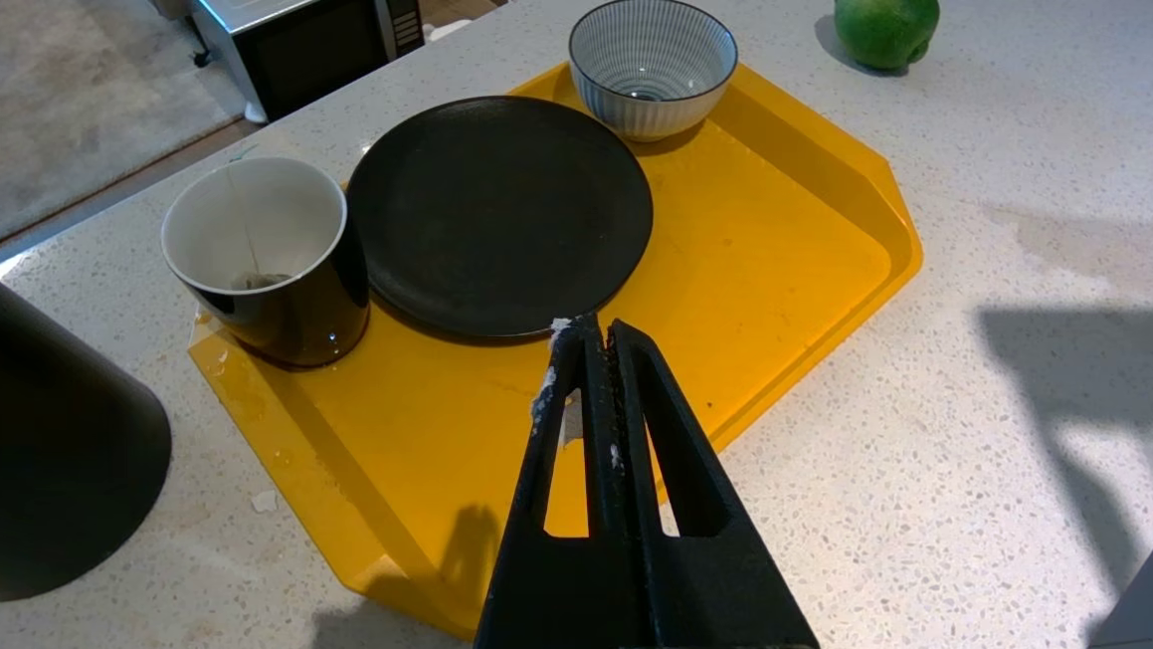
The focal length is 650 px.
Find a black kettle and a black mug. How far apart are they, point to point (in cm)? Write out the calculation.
Black kettle: pixel (5, 427), depth ≈ 26.3 cm
Black mug: pixel (260, 258), depth ≈ 37.9 cm
Offset across the image ≈ 10.5 cm
Depth offset = 37.9 - 26.3 = 11.6 cm
Distance = sqrt(offset across the image^2 + depth offset^2) = sqrt(10.5^2 + 11.6^2) = 15.6 cm
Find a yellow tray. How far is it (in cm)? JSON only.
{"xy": [801, 248], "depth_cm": 43.9}
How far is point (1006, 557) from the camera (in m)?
0.340
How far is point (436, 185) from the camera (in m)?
0.442
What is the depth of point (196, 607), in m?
0.328
